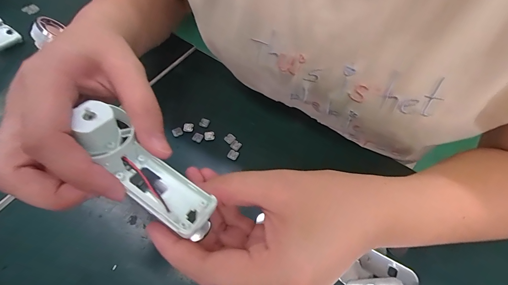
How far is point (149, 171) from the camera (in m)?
0.138
